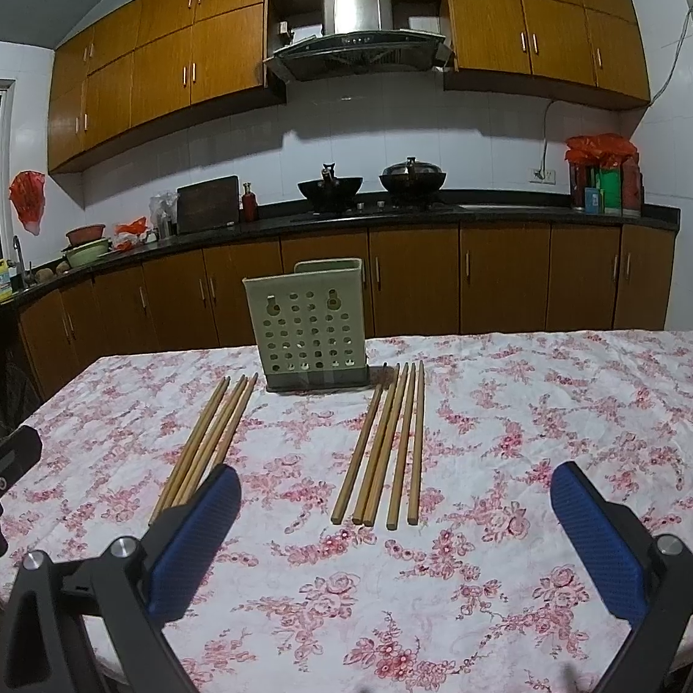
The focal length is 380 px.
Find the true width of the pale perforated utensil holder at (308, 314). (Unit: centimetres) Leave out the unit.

13.0

